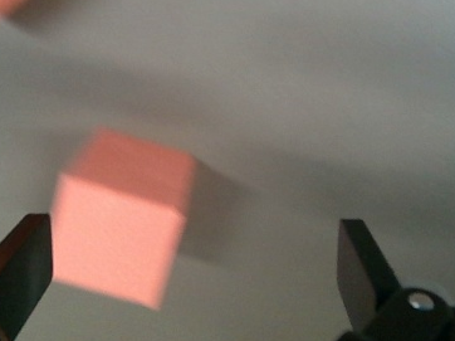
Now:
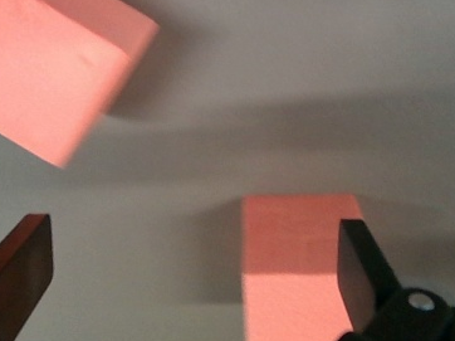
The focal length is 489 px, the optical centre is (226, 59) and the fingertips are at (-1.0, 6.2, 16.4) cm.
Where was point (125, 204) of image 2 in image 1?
out of view
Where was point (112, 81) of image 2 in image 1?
out of view
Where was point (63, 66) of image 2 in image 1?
out of view
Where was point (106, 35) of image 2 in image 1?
out of view
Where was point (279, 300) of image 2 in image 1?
[93, 212]
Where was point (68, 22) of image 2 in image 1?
out of view
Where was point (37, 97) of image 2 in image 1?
out of view
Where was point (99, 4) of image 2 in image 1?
out of view
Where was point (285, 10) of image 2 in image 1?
out of view
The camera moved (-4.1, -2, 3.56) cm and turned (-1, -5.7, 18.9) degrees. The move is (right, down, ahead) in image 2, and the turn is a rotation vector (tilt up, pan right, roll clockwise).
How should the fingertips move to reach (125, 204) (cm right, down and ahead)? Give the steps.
Match in image 1: out of view, so can't triangulate
Depth ≈ 27.2 cm
Right of the camera = (x - centre x) × depth / focal length = (125 - 226) × 27.2 / 489 = -5.6 cm
Down from the camera = (y - centre y) × depth / focal length = (204 - 59) × 27.2 / 489 = 8.1 cm
From the fingertips = (right, down, depth) - fingertips = (-5.6, 8.1, 27.2) - (-1.0, 6.2, 16.4) = (-4.6, 1.9, 10.8) cm
Between the fingers? no
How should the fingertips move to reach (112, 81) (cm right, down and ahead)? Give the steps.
Match in image 1: out of view, so can't triangulate
Depth ≈ 19.1 cm
Right of the camera = (x - centre x) × depth / focal length = (112 - 226) × 19.1 / 489 = -4.5 cm
Down from the camera = (y - centre y) × depth / focal length = (81 - 59) × 19.1 / 489 = 0.9 cm
From the fingertips = (right, down, depth) - fingertips = (-4.5, 0.9, 19.1) - (-1.0, 6.2, 16.4) = (-3.5, -5.3, 2.7) cm
Between the fingers? no
